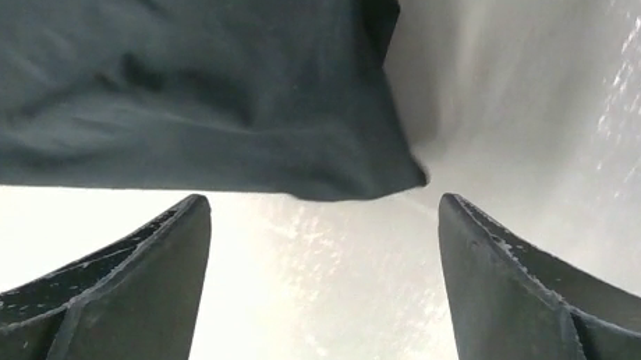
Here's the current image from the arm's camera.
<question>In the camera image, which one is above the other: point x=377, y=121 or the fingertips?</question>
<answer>Point x=377, y=121.</answer>
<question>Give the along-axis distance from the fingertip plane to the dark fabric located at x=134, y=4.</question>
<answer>7.3 cm.</answer>
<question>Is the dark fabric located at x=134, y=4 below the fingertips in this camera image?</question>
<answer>No.</answer>
